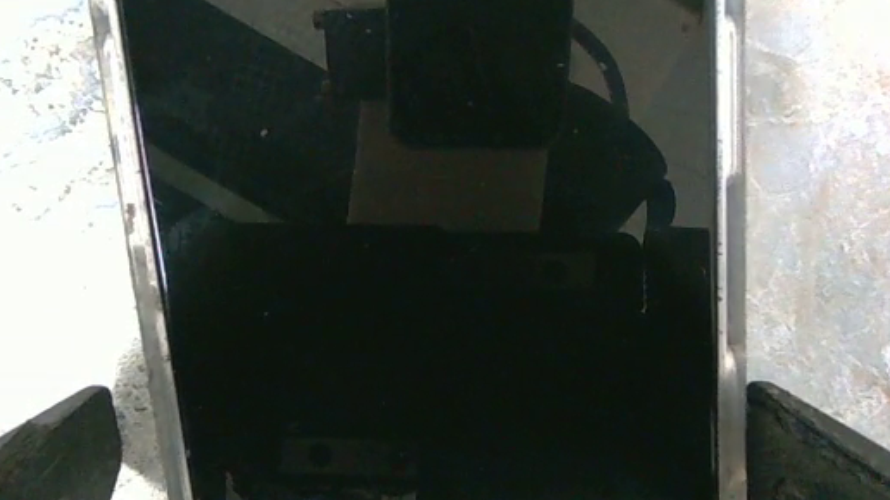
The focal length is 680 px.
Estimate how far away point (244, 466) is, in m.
0.088
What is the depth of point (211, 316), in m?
0.085
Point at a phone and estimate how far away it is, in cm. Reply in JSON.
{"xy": [418, 6], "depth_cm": 7.8}
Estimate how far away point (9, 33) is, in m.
0.091
